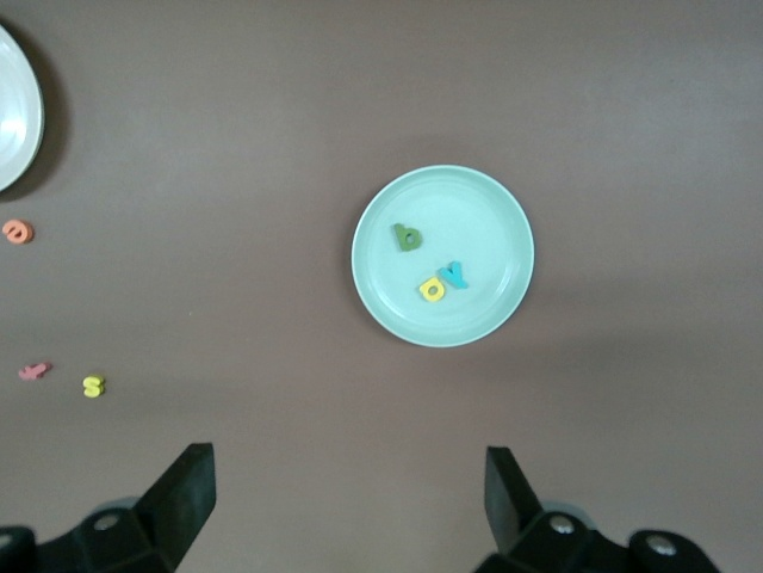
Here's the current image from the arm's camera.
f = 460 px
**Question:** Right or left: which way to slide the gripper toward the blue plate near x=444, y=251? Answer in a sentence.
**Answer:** Aligning the TCP with the blue plate near x=444, y=251 requires a shift to the right.

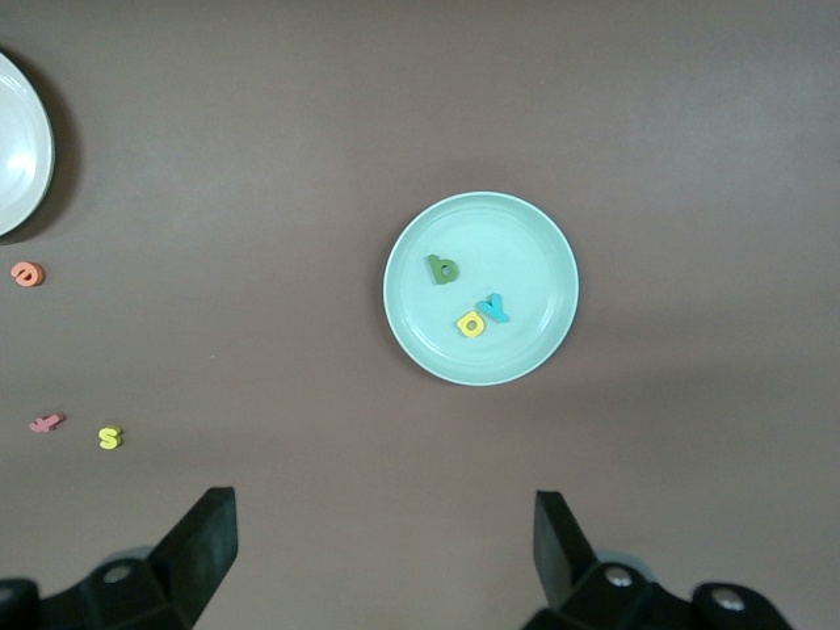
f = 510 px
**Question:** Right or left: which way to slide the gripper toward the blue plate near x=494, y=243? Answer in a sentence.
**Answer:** Aligning the TCP with the blue plate near x=494, y=243 requires a shift to the right.

